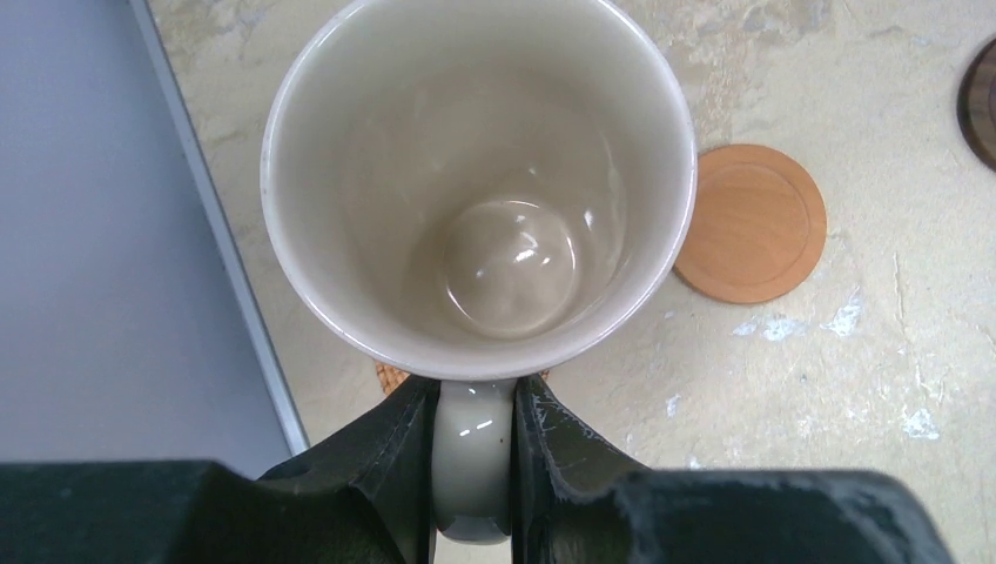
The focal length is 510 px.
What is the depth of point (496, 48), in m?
0.132
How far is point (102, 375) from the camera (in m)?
0.249
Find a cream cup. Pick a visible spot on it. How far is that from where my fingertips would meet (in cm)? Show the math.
Where the fingertips would meet: at (479, 372), depth: about 14.8 cm
Cream cup: at (476, 175), depth: about 17.0 cm
Ahead = object depth - fingertip depth = 17.0 - 14.8 = 2.2 cm
Right of the fingertips: about -0.2 cm
Down from the fingertips: about -6.2 cm
Straight-line distance = sqrt(ahead^2 + right^2 + down^2) = sqrt(2.2^2 + (-0.2)^2 + (-6.2)^2) = 6.6 cm
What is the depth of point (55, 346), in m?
0.232
